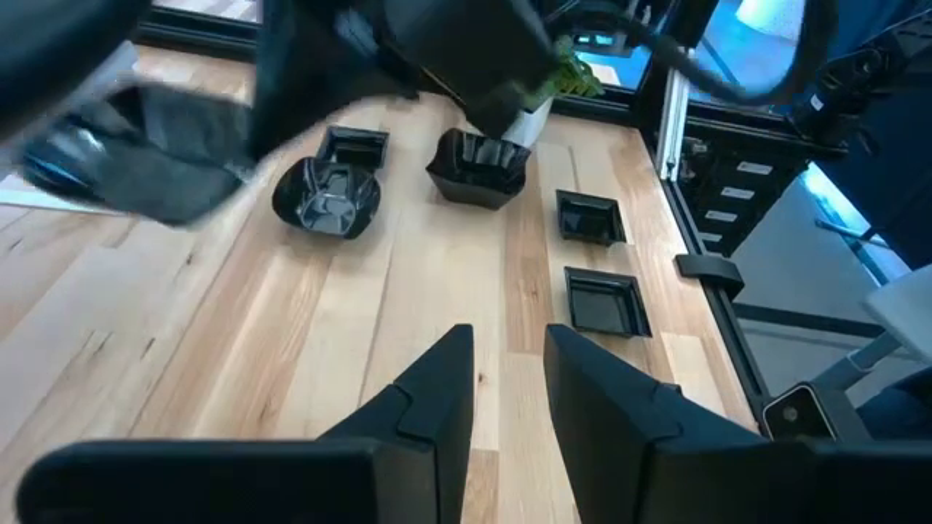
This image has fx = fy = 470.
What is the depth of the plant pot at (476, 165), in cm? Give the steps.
True span ≈ 8.9 cm
Edge pixels: (433, 160), (525, 183)
Span in the image = sqrt((525 - 433)^2 + (183 - 160)^2) = 95 px
Depth = focal length * true span / span in the image = 470 * 8.9 / 95 = 44.0 cm
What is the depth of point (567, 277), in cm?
38.8
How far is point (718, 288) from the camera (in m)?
0.42
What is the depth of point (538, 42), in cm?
15.3
